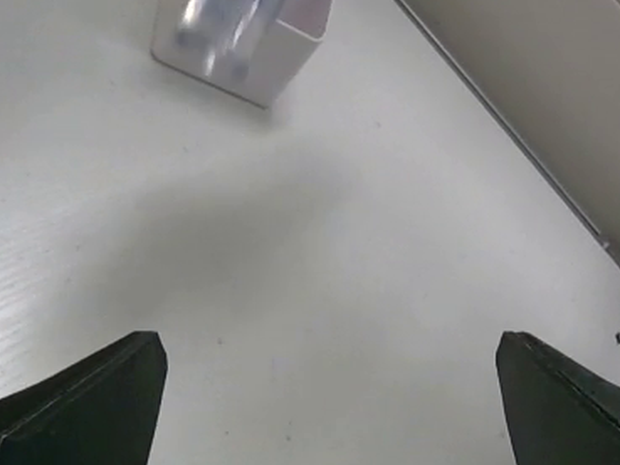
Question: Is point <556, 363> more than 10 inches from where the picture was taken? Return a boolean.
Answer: false

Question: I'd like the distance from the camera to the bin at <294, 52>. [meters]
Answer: Close to 0.449 meters.

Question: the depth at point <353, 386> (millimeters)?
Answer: Close to 386 millimeters.

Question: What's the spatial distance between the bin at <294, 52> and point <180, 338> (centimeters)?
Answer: Around 21.2 centimeters.

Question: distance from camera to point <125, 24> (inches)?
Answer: Its depth is about 17.8 inches.

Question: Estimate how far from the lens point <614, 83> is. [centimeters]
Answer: I'd say 67.3 centimeters.

